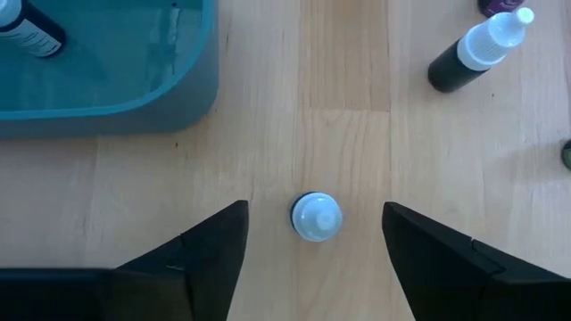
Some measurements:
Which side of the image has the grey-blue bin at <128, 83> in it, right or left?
left

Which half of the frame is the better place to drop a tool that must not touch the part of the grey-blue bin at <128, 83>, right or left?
right

